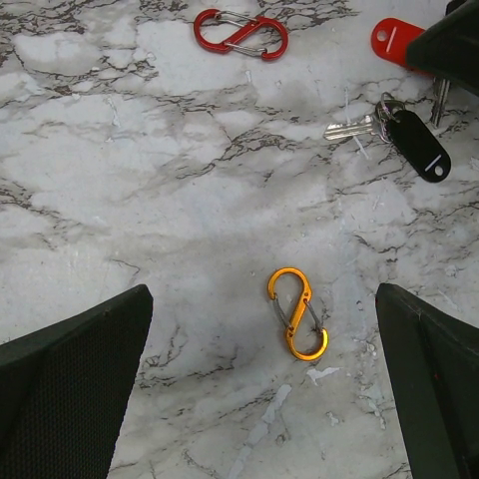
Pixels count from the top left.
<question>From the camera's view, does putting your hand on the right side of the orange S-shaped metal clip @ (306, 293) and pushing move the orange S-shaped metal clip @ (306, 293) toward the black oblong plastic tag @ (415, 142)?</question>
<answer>No</answer>
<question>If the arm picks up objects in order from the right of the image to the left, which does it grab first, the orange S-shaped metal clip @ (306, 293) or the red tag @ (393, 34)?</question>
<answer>The red tag</answer>
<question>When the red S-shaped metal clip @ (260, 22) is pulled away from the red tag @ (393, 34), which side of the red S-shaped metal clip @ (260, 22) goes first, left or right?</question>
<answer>Left</answer>
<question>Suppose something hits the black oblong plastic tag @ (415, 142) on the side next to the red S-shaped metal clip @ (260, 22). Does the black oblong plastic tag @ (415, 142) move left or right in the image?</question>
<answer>Right</answer>
